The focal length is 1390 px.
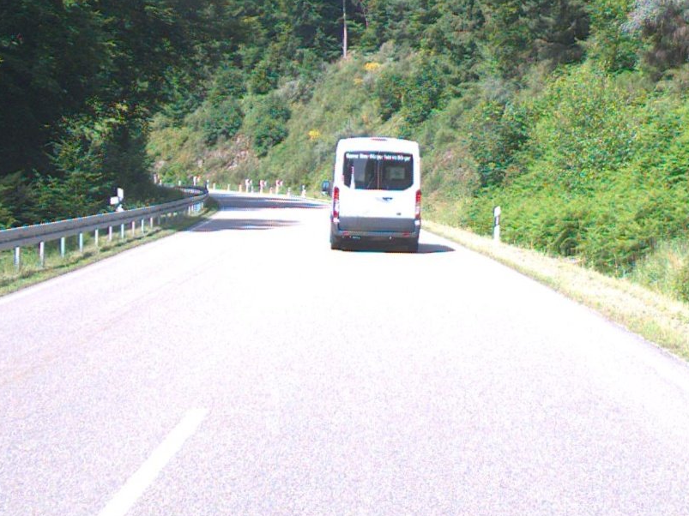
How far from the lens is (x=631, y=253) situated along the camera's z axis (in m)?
26.5

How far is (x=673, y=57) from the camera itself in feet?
156

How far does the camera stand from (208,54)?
253 ft

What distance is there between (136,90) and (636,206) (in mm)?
49555

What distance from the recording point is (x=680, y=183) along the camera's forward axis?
1182 inches

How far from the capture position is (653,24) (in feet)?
149

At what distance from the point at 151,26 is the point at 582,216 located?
152 feet

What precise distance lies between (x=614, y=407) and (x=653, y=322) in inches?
233

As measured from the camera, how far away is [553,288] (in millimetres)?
21038

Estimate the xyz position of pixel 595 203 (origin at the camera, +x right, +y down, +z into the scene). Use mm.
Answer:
(6216, -1287, 34076)

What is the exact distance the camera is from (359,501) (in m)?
6.95

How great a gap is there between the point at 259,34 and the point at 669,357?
212ft

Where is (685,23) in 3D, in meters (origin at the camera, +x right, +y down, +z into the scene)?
(11.34, -7.41, 45.17)

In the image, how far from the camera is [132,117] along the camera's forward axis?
74.4 metres

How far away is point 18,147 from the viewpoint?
2670 inches

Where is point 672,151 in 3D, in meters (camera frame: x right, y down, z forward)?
(7.71, -2.39, 32.11)
